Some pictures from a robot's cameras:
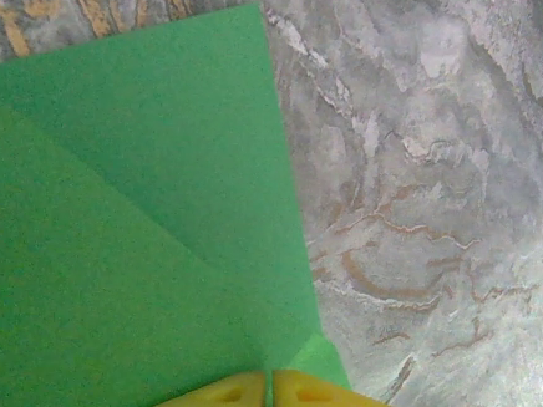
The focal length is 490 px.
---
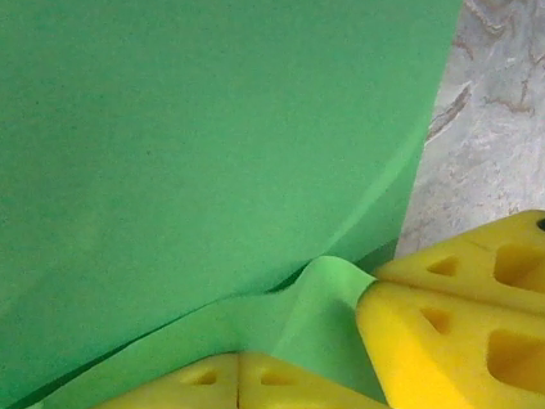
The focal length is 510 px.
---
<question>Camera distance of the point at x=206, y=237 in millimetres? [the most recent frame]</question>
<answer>The camera is 77 mm from the point at x=206, y=237.</answer>
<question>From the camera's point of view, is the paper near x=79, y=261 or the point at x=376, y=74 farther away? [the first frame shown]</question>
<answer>The point at x=376, y=74, it's more distant.</answer>
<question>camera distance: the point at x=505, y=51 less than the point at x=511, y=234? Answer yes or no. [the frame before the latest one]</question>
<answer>yes</answer>
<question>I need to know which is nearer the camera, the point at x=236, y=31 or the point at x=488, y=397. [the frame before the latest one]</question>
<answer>The point at x=236, y=31 is the nearer one.</answer>
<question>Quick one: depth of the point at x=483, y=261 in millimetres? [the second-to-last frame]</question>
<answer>The point at x=483, y=261 sits about 166 mm away.</answer>
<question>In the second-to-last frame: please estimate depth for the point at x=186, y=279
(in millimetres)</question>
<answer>Somewhere near 77 mm.</answer>
